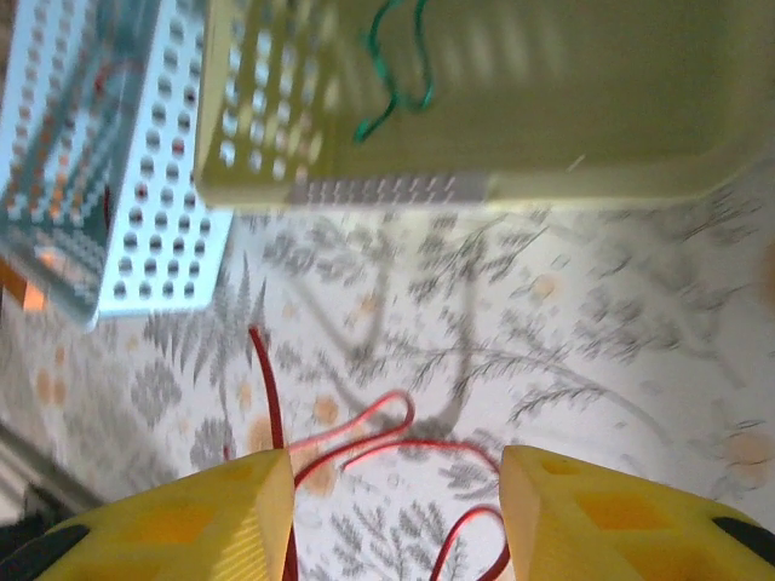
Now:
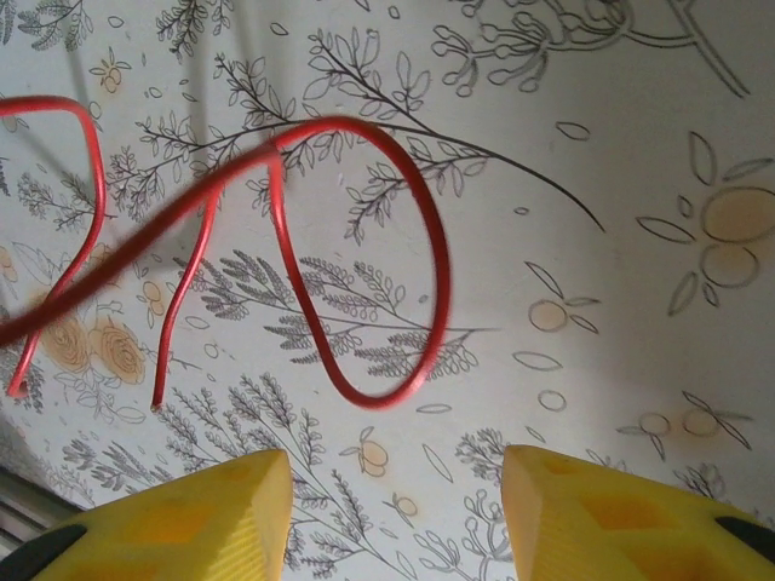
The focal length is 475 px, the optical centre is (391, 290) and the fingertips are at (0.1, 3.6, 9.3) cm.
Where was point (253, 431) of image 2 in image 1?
[412, 544]
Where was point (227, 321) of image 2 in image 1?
[411, 461]
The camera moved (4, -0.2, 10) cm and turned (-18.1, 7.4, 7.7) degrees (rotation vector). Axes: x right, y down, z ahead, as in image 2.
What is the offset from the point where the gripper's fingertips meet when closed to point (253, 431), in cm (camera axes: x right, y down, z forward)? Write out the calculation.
Same point in image 1: (412, 544)
Lens distortion: small
With the camera's turn undone = (412, 544) rotated by (18.1, -7.4, -7.7) degrees = (372, 374)
Disparity in x = 372 - 253 = 119 px
Pixels from centre = 372 - 391 = -19 px
Depth = (focal length · move right - pixels from centre · move ahead) / disparity = (475 · 4 - (-19) · 10) / 119 = (1900 - (-190)) / 119 = 2090 / 119 = 17.6 cm
Right of the camera = (x - centre x) · depth / focal length = (253 - 391) · 17.6 / 475 = -5.1 cm
Down from the camera = (y - centre y) · depth / focal length = (431 - 290) · 17.6 / 475 = 5.2 cm
From the fingertips = (right, down, depth) - fingertips = (-5.1, 5.2, 17.6) - (0.1, 3.6, 9.3) = (-5.2, 1.6, 8.3) cm
Would the fingertips close on that exact spot? no
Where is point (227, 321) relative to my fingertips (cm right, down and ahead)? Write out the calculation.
Same point in image 1: (411, 461)
Lens distortion: small
With the camera's turn undone = (411, 461) rotated by (18.1, -7.4, -7.7) degrees = (362, 304)
Disparity in x = 362 - 227 = 135 px
Pixels from centre = 362 - 391 = -29 px
Depth = (focal length · move right - pixels from centre · move ahead) / disparity = (475 · 4 - (-29) · 10) / 135 = (1900 - (-290)) / 135 = 2190 / 135 = 16.2 cm
Right of the camera = (x - centre x) · depth / focal length = (227 - 391) · 16.2 / 475 = -5.6 cm
Down from the camera = (y - centre y) · depth / focal length = (321 - 290) · 16.2 / 475 = 1.1 cm
From the fingertips = (right, down, depth) - fingertips = (-5.6, 1.1, 16.2) - (0.1, 3.6, 9.3) = (-5.7, -2.5, 6.9) cm
Would the fingertips close on that exact spot? no
